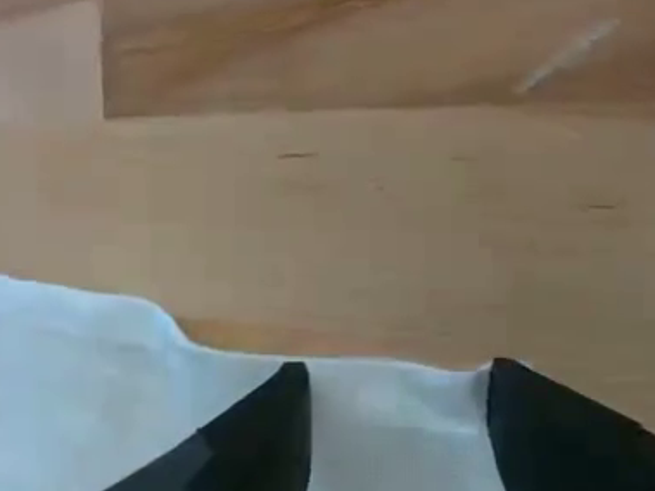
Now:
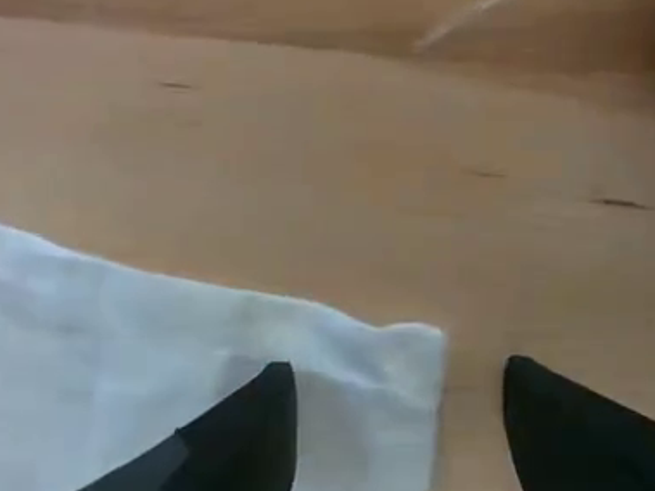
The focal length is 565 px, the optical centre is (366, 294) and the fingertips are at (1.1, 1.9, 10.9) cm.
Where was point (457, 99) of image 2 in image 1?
[562, 135]
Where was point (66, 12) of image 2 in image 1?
[205, 106]
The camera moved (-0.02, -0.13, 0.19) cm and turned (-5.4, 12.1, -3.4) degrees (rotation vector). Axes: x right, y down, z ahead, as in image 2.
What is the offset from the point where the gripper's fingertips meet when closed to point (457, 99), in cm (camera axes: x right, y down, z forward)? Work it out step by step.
In image 1: (562, 135)
Lens distortion: small
Without the rotation = (562, 135) rotated by (5.4, -12.1, 3.4) degrees = (450, 94)
Shift in x = 450 - 457 = -7 px, too small to triangulate
Depth: about 9.6 cm
Right of the camera = (x - centre x) * depth / focal length = (457 - 366) * 9.6 / 565 = 1.5 cm
Down from the camera = (y - centre y) * depth / focal length = (99 - 294) * 9.6 / 565 = -3.3 cm
Offset = (right, down, depth) - fingertips = (1.5, -3.3, 9.6) - (1.1, 1.9, 10.9) = (0.4, -5.2, -1.3) cm
Between the fingers? no
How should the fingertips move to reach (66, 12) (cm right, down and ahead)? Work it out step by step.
In image 1: (205, 106)
Lens distortion: small
Without the rotation = (205, 106) rotated by (5.4, -12.1, 3.4) degrees = (71, 10)
Shift in x = 71 - 66 = 5 px, too small to triangulate
Depth: about 10.1 cm
Right of the camera = (x - centre x) * depth / focal length = (66 - 366) * 10.1 / 565 = -5.4 cm
Down from the camera = (y - centre y) * depth / focal length = (12 - 294) * 10.1 / 565 = -5.0 cm
Offset = (right, down, depth) - fingertips = (-5.4, -5.0, 10.1) - (1.1, 1.9, 10.9) = (-6.5, -6.9, -0.8) cm
Between the fingers? no
